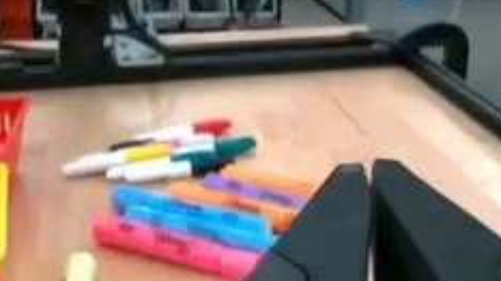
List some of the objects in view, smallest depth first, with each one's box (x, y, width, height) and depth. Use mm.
1. blue marker: [125, 206, 150, 45], 441 mm
2. pink marker: [92, 212, 168, 69], 446 mm
3. orange marker: [168, 180, 131, 54], 467 mm
4. blue marker: [112, 184, 159, 52], 480 mm
5. white marker: [105, 152, 123, 32], 537 mm
6. green marker: [170, 135, 86, 26], 581 mm

